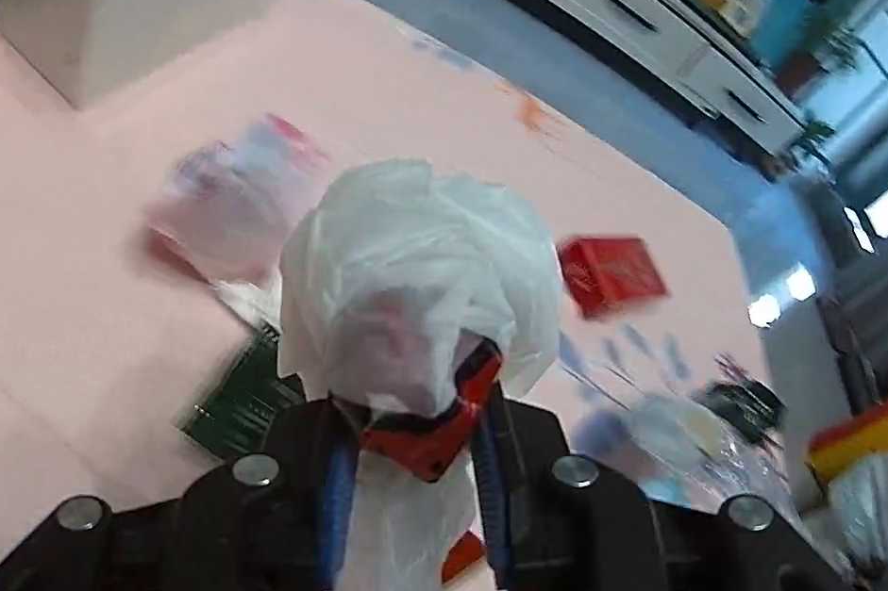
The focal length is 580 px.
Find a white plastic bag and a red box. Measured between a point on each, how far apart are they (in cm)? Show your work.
White plastic bag: at (410, 264), depth ≈ 10.1 cm
Red box: at (610, 272), depth ≈ 40.0 cm
Difference in the image plane ≈ 14.5 cm
Depth difference = 40.0 − 10.1 = 29.9 cm
Total distance = √(difference in the image plane² + depth difference²) = √(14.5² + 29.9²) = 33.2 cm
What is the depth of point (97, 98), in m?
0.293
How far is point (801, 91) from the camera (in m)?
2.004
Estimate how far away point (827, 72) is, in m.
1.953
